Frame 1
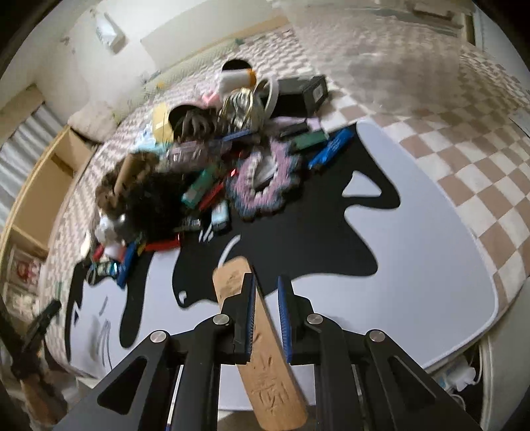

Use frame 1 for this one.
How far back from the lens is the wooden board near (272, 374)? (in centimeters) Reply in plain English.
13.5 cm from the camera.

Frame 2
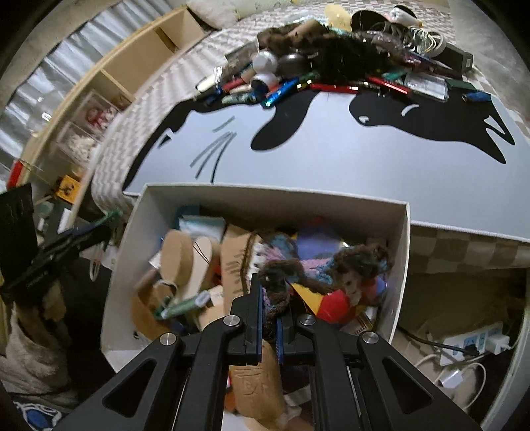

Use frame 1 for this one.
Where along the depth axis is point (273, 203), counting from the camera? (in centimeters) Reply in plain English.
About 22.4 cm.

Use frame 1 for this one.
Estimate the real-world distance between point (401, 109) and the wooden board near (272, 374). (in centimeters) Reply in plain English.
Approximately 37.5 cm.

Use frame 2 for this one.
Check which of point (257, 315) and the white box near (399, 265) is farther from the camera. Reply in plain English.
The white box near (399, 265).

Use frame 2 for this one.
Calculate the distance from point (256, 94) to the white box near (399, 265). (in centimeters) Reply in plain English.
That's roughly 34.1 cm.

